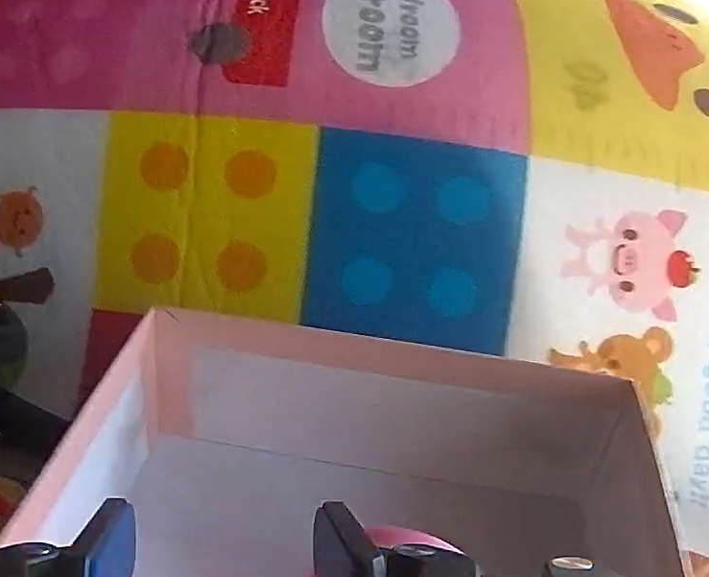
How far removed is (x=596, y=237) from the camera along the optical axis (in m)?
0.34

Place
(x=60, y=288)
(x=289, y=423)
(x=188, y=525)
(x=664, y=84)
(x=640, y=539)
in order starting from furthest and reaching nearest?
1. (x=664, y=84)
2. (x=60, y=288)
3. (x=289, y=423)
4. (x=188, y=525)
5. (x=640, y=539)

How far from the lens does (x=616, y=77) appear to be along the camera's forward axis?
13.89 inches

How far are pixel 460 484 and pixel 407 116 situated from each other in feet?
0.56

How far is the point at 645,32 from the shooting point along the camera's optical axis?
0.38 metres

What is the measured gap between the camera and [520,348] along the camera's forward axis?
0.34 metres

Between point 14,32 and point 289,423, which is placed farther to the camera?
point 14,32

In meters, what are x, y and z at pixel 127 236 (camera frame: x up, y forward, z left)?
(0.025, 0.325, 0.106)

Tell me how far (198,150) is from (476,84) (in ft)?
0.46

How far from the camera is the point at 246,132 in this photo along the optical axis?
1.083 ft

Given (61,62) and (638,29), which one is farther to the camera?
(638,29)

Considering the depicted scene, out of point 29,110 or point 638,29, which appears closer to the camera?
point 29,110

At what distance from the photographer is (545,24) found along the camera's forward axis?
365mm

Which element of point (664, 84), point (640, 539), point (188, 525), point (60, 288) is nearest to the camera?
point (640, 539)

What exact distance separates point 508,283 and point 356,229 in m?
0.08

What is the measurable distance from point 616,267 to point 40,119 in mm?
293

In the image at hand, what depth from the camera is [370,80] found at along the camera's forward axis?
0.34 m

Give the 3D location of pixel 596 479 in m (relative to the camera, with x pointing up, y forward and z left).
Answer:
(-0.077, 0.283, -0.104)

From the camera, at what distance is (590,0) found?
1.269ft

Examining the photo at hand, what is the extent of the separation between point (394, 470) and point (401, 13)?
8.97 inches

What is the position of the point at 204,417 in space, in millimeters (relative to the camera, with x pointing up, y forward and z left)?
(-53, 290, 62)

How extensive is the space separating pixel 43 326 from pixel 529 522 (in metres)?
0.24

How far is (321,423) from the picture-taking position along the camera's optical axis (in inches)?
11.08
